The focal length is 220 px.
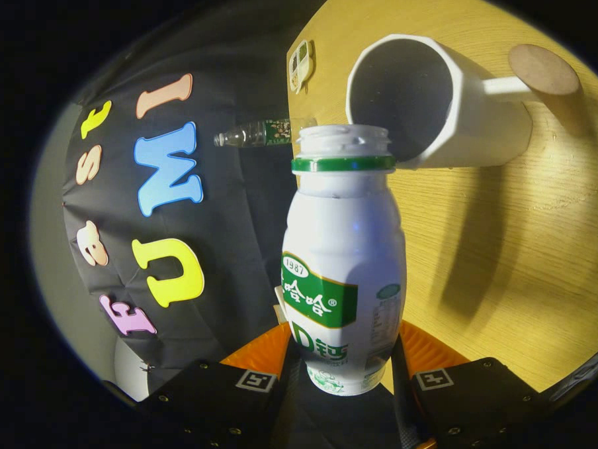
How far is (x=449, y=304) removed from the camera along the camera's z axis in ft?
0.50

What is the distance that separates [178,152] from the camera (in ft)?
2.24

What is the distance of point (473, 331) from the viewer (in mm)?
120

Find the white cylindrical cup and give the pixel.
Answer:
(448, 107)

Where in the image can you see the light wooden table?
(548,240)

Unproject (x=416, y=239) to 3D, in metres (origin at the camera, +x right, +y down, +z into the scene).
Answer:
(0.118, 0.017, 0.196)

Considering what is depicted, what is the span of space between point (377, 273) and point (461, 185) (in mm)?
122

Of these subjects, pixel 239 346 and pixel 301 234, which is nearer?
pixel 301 234

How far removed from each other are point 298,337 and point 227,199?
2.309 feet

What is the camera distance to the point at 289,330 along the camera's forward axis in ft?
0.40

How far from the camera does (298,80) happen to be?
42.9 cm

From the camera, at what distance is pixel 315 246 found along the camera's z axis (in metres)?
0.07

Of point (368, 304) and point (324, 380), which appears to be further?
point (324, 380)

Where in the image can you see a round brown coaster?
[544, 69]

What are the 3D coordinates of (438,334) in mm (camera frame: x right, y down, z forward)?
(142, 136, 167)

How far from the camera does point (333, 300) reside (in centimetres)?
7.3

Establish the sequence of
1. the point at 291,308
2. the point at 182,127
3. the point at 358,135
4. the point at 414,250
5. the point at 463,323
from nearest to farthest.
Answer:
the point at 358,135
the point at 291,308
the point at 463,323
the point at 414,250
the point at 182,127

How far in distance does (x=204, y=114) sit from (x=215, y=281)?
2.348 ft

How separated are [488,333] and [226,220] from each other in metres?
0.77

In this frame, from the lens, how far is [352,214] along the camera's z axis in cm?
7.0
